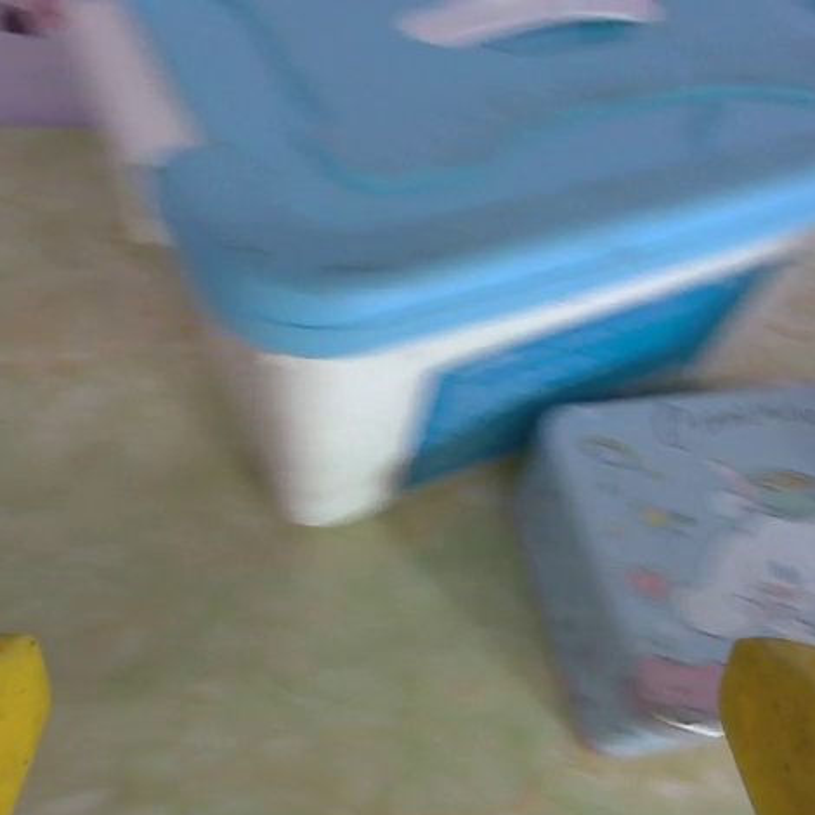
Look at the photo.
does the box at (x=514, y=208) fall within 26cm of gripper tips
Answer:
yes
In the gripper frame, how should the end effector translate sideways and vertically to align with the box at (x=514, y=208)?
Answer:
right 3.5cm, up 3.1cm
